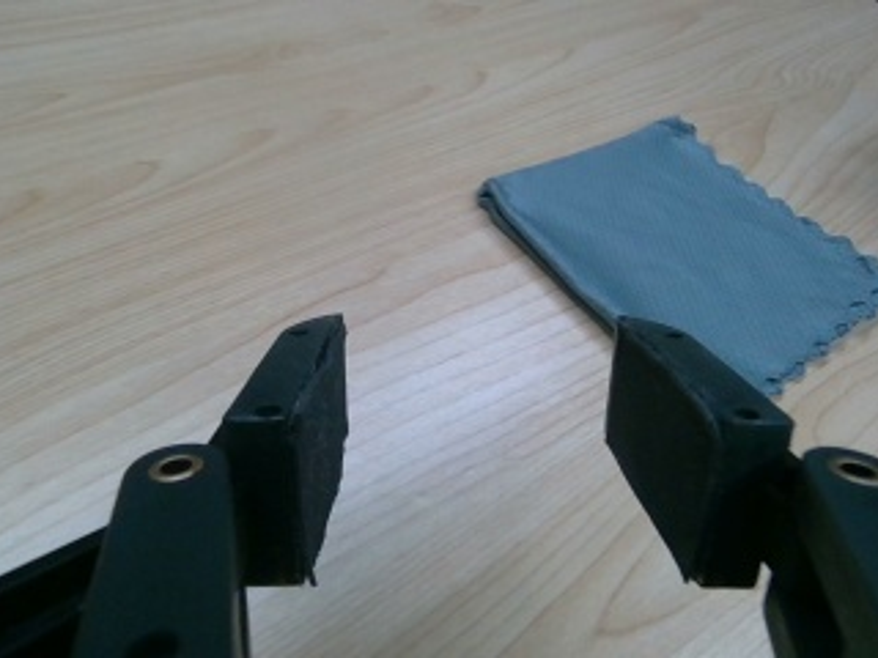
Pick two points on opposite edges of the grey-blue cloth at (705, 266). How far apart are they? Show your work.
True size ≈ 12.6 cm
Opposite edges: (556, 159), (826, 353)
Apparent size = √((826 − 556)² + (353 − 159)²) = 332 px
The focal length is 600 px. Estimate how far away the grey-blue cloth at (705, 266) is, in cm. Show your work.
Depth = focal length × true size ÷ apparent size = 600 × 12.6 ÷ 332 = 22.8 cm
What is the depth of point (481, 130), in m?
0.27
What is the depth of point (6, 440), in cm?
15.7
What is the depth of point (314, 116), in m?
0.27
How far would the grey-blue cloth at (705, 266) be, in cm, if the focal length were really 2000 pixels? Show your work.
Depth = focal length × true size ÷ apparent size = 2000 × 12.6 ÷ 332 = 75.9 cm
